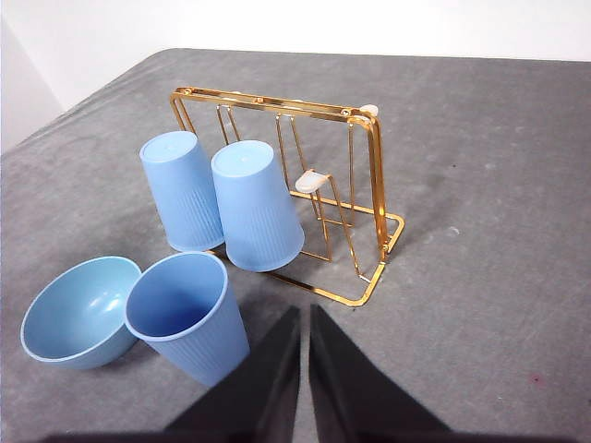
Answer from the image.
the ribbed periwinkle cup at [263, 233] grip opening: 6.7 cm.
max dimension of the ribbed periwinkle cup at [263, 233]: 12.6 cm.
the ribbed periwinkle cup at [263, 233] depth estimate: 38.1 cm.
